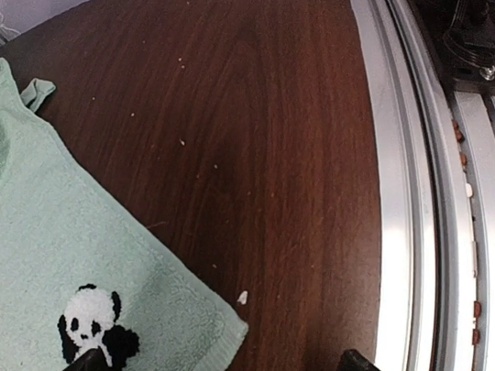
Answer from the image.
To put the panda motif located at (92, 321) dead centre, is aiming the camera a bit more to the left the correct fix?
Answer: yes
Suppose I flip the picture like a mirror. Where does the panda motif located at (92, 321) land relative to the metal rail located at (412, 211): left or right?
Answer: right
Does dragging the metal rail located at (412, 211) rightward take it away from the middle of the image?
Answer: yes
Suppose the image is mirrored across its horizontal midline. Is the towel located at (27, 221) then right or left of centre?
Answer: left
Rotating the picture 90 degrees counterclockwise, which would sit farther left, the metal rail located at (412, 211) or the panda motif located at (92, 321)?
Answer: the metal rail
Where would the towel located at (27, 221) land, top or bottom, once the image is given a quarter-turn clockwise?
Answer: top
